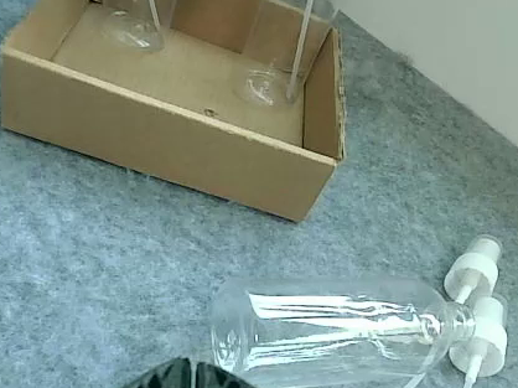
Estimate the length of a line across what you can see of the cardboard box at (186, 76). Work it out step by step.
Actual size ≈ 15.7 cm
Edges: (19, 23), (343, 126)
Apparent size = √((343 − 19)² + (126 − 23)²) = 340 px
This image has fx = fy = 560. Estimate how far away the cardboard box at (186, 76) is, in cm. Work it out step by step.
Distance from the camera = focal length × actual size ÷ apparent size = 560 × 15.7 ÷ 340 = 25.9 cm
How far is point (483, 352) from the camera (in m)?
0.245
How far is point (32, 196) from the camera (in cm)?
24.1
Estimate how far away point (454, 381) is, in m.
0.251
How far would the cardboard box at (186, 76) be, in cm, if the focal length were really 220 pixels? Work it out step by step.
Distance from the camera = focal length × actual size ÷ apparent size = 220 × 15.7 ÷ 340 = 10.2 cm
